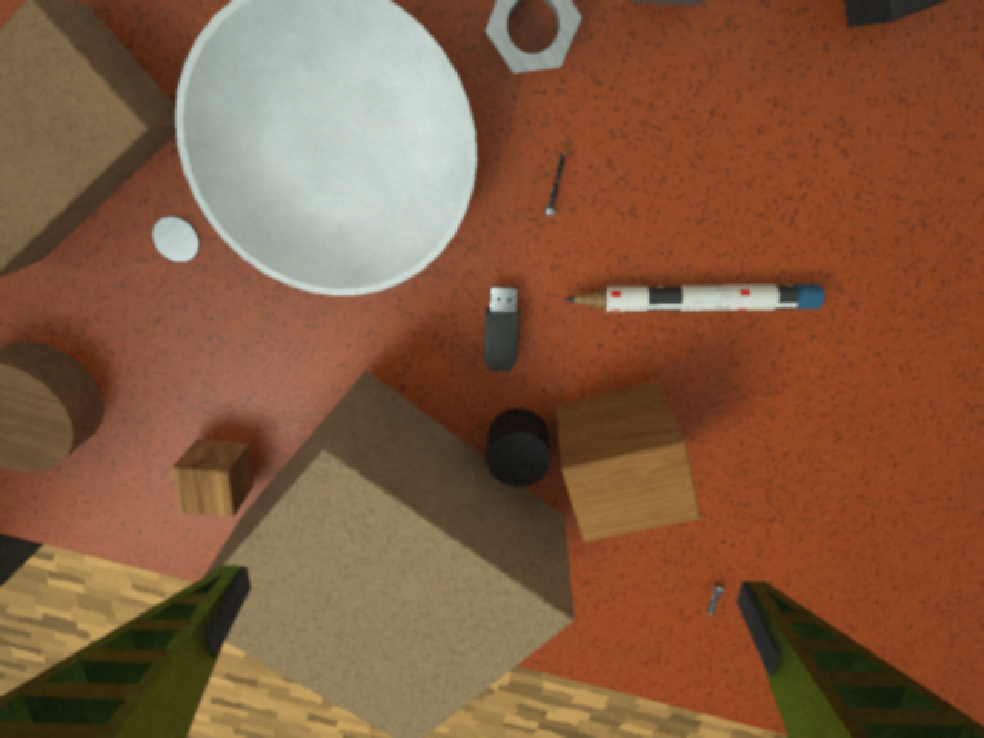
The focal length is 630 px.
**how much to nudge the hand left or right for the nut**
Right: 0.013 metres

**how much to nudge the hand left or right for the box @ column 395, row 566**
Left: 0.046 metres

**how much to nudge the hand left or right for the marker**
Right: 0.095 metres

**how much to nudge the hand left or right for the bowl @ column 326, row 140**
Left: 0.077 metres

